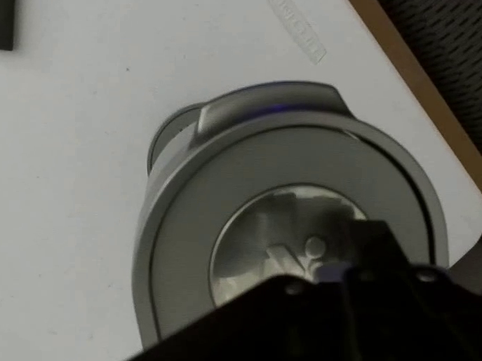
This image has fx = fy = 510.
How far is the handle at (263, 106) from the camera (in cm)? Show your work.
True span ≈ 5.0 cm
Edges: (198, 119), (338, 93)
Span in the image = sqrt((338 - 198)^2 + (119 - 93)^2) = 142 px
Depth = focal length * true span / span in the image = 510 * 5.0 / 142 = 18.0 cm
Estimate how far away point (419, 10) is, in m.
0.558
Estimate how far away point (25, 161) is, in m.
0.450
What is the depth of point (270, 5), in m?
0.463
